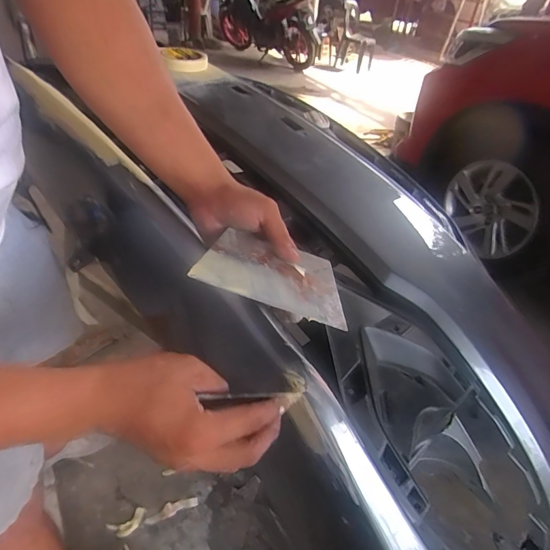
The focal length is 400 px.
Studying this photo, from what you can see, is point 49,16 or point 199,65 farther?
point 199,65

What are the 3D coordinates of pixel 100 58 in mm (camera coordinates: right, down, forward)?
(-154, -191, 356)

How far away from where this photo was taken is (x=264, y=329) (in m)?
0.405

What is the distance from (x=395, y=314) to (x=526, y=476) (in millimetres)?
276

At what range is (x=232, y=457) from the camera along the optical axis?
297mm

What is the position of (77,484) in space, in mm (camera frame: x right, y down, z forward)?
(-524, 554, 1060)

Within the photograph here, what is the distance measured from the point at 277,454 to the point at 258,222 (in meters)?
0.235

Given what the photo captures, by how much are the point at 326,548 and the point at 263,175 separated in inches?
18.55

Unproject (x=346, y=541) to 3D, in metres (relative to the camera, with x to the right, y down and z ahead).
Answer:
(0.067, 0.251, 0.377)

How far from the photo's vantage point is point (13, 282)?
468 millimetres

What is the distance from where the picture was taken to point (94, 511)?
1008 mm

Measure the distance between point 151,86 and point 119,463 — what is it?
1045 millimetres

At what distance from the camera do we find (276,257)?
1.319ft

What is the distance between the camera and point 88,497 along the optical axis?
1.036m

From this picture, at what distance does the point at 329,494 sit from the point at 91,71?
1.437 ft

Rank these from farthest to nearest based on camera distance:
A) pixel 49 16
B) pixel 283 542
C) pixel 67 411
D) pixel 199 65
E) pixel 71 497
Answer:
pixel 71 497, pixel 199 65, pixel 283 542, pixel 49 16, pixel 67 411

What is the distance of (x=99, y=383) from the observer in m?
0.281

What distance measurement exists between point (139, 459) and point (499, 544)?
92.1cm

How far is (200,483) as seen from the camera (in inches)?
42.25

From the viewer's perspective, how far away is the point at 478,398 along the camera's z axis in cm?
50.5

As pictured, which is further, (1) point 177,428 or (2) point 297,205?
(2) point 297,205

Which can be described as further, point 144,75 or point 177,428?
point 144,75

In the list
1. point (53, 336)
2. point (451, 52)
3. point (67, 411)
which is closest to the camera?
point (67, 411)
